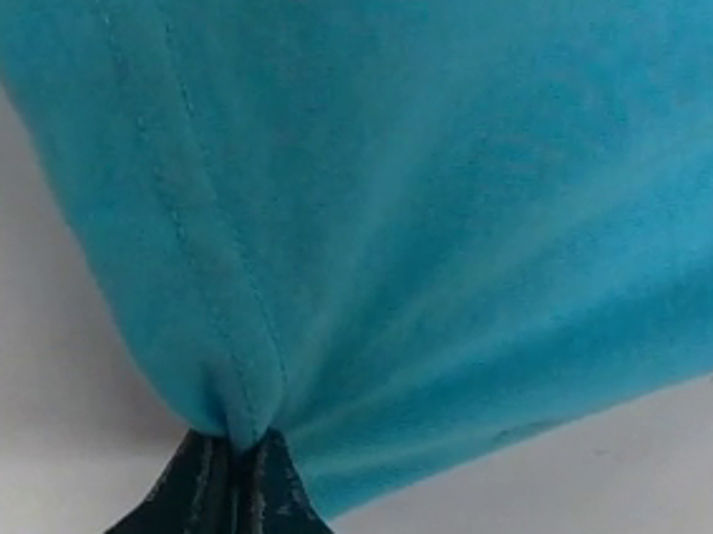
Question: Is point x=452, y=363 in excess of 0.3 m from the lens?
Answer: no

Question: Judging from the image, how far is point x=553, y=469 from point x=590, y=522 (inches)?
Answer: approximately 0.7 in

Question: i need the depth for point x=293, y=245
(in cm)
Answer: approximately 13.1 cm

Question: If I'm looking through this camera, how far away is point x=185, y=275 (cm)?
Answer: approximately 13.0 cm

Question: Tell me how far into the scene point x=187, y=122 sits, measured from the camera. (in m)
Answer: approximately 0.121 m

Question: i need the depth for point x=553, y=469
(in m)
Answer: approximately 0.169 m

